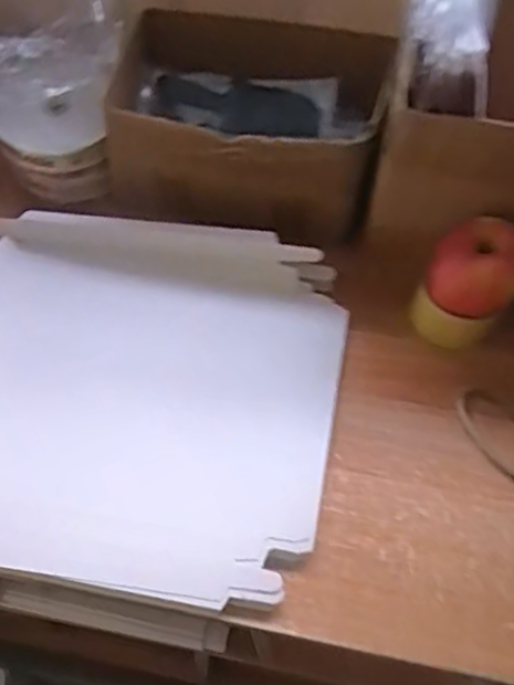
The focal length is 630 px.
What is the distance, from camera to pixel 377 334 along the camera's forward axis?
2.249ft

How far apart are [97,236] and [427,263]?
32.7 centimetres

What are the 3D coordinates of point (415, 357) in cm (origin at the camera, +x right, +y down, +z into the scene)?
(15.6, 2.4, 67.3)

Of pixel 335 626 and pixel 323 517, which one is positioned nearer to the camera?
pixel 335 626

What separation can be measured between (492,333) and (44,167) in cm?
48.4

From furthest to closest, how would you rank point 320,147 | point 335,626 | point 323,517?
point 320,147 → point 323,517 → point 335,626

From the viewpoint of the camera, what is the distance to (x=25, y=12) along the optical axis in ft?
2.319

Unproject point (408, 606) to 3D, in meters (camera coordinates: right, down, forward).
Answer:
(0.129, 0.223, 0.508)

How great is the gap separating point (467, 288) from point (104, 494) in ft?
1.238

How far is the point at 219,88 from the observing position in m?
0.773

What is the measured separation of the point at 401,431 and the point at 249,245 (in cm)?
23.3

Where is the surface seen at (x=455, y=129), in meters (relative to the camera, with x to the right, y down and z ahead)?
(0.155, -0.157, 0.598)

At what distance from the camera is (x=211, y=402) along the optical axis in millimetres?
606

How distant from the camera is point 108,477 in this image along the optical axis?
56.4 cm

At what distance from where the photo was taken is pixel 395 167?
0.635 meters

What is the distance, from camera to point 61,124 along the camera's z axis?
0.710 meters

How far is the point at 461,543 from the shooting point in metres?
0.550

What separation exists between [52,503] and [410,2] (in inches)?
19.26

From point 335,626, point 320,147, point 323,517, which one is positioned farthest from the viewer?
point 320,147

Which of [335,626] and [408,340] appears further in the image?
[408,340]

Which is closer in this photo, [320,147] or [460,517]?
[460,517]

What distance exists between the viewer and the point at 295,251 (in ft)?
2.197

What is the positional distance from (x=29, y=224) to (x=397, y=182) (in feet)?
1.179
